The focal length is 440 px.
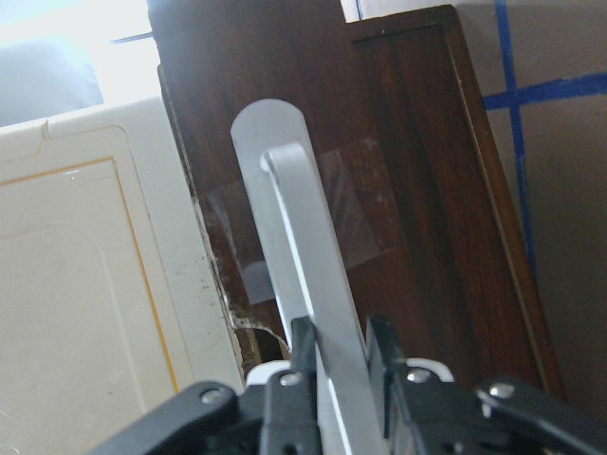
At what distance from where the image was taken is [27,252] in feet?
0.884

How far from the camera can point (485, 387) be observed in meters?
0.107

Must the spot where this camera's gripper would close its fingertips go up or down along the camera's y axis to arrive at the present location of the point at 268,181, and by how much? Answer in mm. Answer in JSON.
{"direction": "up", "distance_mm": 55}

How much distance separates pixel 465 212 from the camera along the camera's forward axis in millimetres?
296

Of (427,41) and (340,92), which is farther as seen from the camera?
(427,41)

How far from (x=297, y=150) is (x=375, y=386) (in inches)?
3.14

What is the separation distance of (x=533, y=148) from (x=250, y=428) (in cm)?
24.2

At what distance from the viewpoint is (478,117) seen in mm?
300

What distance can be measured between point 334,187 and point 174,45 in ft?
0.273

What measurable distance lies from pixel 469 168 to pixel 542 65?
0.253 ft

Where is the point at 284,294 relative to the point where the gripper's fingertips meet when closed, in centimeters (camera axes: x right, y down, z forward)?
(-2.1, -1.3, 0.5)

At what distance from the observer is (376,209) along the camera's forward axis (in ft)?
0.615

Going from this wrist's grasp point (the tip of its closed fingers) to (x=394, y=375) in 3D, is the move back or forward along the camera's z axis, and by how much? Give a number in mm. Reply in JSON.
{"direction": "back", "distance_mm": 43}

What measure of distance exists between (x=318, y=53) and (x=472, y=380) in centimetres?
23.0

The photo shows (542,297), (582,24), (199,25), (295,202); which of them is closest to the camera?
(295,202)

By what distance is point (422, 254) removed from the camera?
0.292 metres

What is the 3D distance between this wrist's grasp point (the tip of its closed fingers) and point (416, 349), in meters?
0.052

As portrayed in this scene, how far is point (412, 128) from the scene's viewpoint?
0.969 ft

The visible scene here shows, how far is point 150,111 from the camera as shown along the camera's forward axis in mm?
283

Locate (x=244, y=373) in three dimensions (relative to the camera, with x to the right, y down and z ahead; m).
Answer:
(-0.042, 0.093, 0.277)

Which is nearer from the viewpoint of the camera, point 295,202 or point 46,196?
point 295,202

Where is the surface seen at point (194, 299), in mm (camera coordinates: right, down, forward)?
(-74, 46, 281)

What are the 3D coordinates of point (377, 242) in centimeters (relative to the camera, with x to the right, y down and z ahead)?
(2.8, 0.7, 18.8)

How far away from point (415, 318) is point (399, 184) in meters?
0.119

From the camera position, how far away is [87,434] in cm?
27.1

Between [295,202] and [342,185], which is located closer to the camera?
[295,202]

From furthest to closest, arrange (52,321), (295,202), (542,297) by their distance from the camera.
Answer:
1. (542,297)
2. (52,321)
3. (295,202)
